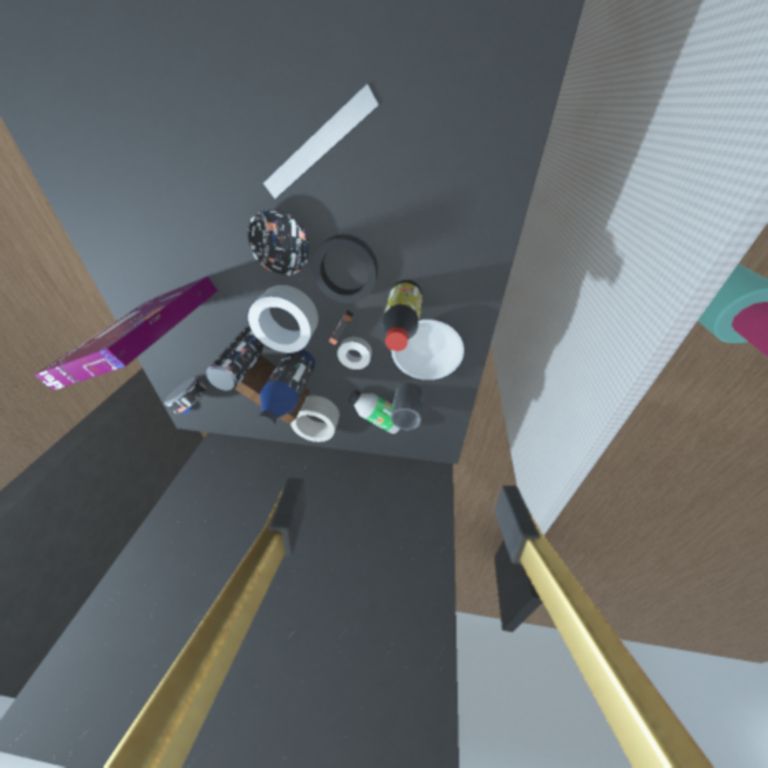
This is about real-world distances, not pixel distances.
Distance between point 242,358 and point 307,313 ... 5 in
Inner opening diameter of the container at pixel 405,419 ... 2 in
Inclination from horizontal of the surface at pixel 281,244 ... 0 deg
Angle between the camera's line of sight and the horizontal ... 49 deg
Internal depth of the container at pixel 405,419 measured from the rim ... 3 in
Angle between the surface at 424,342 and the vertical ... 90 deg
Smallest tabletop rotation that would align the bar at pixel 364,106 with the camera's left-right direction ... 34 deg
